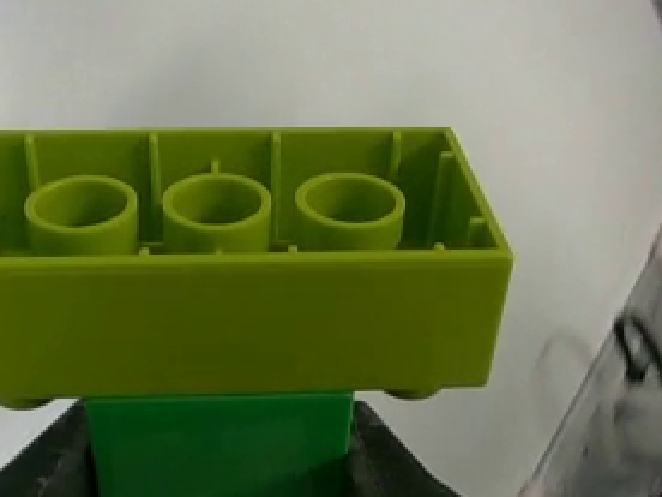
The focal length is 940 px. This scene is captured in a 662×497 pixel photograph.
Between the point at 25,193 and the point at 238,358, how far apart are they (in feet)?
0.127

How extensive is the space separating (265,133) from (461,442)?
37.6 cm

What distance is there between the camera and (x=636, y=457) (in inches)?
21.94

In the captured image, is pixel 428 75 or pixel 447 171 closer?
pixel 447 171

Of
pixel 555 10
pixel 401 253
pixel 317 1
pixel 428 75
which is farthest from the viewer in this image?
pixel 555 10

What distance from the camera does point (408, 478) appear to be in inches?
4.16

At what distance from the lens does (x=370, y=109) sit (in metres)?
0.452

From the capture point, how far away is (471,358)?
110 millimetres

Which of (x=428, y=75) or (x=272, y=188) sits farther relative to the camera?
(x=428, y=75)

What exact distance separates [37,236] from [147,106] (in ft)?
0.856

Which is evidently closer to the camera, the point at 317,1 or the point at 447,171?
the point at 447,171

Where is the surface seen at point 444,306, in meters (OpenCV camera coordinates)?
(0.012, 0.006, 0.105)

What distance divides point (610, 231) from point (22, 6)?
1.312 ft

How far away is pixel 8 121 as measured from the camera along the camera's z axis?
0.318 metres

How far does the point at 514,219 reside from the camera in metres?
0.528

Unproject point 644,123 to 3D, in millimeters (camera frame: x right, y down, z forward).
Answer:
(208, -83, 648)

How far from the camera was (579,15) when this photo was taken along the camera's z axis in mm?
602

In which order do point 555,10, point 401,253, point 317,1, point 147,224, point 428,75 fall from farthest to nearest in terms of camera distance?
point 555,10, point 428,75, point 317,1, point 147,224, point 401,253

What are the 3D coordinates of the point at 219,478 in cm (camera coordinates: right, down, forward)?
(-1.5, 3.0, 12.1)

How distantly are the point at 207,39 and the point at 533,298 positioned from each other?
9.70 inches

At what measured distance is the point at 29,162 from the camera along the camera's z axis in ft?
0.393

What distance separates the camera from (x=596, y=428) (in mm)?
553

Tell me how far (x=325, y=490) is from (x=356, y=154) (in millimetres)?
45
